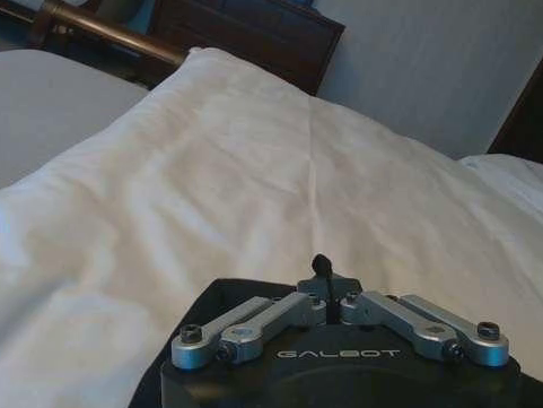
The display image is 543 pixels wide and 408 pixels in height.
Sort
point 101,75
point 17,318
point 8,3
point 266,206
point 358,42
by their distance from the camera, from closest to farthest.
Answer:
point 17,318 < point 266,206 < point 101,75 < point 8,3 < point 358,42

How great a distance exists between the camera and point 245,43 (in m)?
2.781

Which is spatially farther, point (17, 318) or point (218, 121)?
point (218, 121)

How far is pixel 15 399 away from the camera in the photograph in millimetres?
236

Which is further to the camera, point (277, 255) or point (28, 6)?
point (28, 6)

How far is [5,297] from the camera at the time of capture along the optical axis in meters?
0.279

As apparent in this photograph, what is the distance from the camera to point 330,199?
2.048 feet

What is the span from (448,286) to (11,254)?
45.9 cm

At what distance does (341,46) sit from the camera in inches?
126.91

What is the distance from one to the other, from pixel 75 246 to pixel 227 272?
0.124 m

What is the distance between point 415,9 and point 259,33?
1226 millimetres

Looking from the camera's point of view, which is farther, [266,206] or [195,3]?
[195,3]

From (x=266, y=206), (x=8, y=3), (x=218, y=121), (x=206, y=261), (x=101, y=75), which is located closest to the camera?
(x=206, y=261)

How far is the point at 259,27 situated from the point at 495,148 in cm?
207.4

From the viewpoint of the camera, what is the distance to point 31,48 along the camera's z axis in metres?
1.372

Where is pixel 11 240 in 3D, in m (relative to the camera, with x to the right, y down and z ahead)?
(-0.183, 0.025, 0.327)

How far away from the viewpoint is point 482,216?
87.7 centimetres

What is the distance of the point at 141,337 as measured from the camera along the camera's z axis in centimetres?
29.4

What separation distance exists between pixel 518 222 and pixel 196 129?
0.702 metres

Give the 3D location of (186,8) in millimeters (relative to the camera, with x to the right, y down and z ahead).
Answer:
(-515, -1194, 2707)

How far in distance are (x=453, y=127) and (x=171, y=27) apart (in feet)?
7.339

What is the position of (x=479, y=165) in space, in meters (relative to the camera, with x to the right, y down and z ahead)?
(0.746, -0.137, 1.547)

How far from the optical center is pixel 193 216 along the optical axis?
1.486 ft
